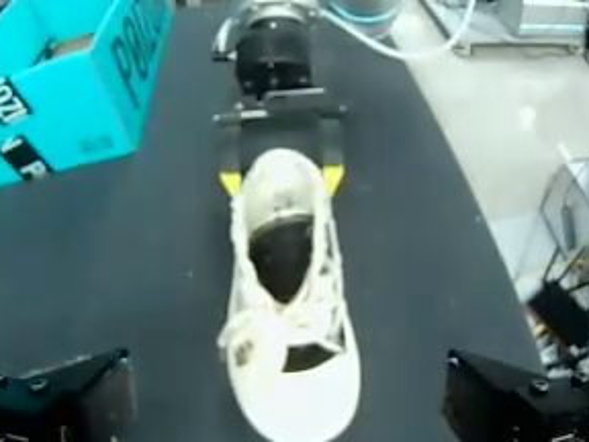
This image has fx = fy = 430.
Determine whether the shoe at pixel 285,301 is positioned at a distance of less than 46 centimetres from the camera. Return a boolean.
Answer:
true
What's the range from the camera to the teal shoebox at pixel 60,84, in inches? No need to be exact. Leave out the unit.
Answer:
16
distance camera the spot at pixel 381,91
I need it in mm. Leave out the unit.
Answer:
537
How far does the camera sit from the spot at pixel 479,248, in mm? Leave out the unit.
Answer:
384
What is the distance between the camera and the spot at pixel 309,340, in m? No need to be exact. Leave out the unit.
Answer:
0.29
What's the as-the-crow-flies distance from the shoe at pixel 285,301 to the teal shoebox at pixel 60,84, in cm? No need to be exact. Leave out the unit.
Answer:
35
